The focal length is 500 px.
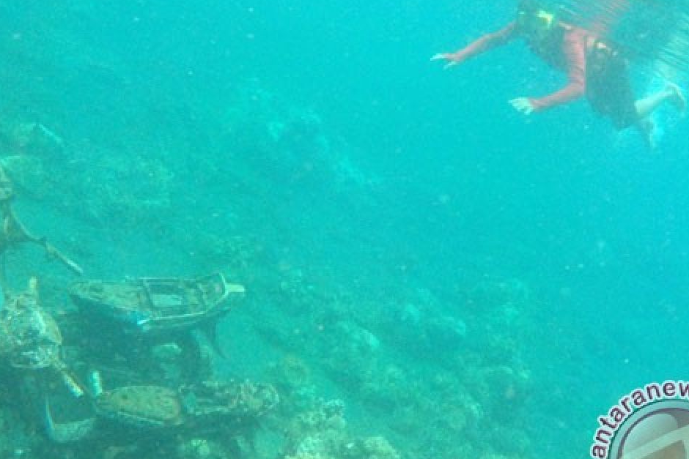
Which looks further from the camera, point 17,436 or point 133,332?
point 133,332

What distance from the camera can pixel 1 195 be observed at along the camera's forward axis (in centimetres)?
642

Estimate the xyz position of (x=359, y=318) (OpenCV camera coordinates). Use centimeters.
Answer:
(44, 269, 1493)

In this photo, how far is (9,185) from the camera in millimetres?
6573

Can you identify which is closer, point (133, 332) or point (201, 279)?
point (133, 332)

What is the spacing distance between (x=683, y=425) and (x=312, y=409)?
6.77 metres

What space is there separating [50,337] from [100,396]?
2.74 feet

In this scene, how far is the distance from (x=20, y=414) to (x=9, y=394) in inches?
11.2

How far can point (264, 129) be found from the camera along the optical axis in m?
25.0

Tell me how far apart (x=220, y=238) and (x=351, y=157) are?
20.3 meters

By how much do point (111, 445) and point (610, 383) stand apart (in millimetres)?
21025

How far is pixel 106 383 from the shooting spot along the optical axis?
251 inches

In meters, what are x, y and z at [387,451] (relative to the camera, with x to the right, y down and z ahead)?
(0.69, 3.62, 8.04)

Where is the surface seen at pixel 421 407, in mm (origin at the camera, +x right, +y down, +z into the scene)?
(1907, 4424, 12337)

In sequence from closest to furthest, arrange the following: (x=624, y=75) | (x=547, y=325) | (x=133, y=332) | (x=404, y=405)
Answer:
(x=133, y=332) → (x=624, y=75) → (x=404, y=405) → (x=547, y=325)

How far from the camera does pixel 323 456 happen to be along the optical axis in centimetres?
698

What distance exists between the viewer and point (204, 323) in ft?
23.6

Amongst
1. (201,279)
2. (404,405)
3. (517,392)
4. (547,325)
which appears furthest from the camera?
(547,325)

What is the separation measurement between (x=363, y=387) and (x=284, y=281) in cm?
426

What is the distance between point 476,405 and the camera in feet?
42.8

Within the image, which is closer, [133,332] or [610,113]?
[133,332]

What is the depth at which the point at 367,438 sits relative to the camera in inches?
330

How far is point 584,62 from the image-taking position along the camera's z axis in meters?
10.0
